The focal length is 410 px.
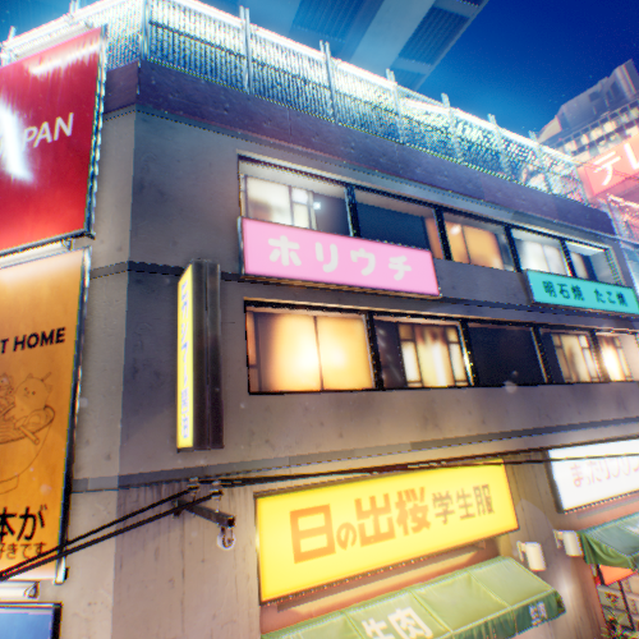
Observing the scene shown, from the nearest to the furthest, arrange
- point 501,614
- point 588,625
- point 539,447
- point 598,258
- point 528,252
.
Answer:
1. point 539,447
2. point 501,614
3. point 588,625
4. point 528,252
5. point 598,258

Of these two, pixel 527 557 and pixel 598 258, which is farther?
pixel 598 258

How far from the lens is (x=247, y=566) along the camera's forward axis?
18.7 feet

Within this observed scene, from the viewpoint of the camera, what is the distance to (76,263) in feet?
19.6

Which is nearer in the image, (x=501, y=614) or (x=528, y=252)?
(x=501, y=614)

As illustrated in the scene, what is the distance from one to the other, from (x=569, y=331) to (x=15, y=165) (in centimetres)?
1458

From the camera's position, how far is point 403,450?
7.61 metres

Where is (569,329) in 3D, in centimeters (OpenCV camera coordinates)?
(705, 23, 1202)

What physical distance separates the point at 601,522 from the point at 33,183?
14.0 m

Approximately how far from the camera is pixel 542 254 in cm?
1342

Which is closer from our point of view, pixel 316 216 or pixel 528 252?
pixel 316 216

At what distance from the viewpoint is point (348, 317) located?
8.64m

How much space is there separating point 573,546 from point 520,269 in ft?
21.8

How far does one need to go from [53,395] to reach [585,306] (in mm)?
13429

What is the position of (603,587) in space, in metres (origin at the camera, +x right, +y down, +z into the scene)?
(8.51, 8.01, 13.19)

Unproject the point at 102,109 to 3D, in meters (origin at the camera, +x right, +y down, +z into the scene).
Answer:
(-3.76, -3.65, 6.73)

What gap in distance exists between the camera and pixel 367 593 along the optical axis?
22.3 feet

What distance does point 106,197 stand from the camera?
644 cm

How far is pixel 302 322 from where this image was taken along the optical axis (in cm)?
801

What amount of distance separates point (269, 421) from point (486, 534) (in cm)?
502

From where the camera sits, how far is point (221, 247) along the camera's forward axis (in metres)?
6.87

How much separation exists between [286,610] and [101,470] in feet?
10.9

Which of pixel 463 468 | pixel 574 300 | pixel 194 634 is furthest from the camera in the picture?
pixel 574 300
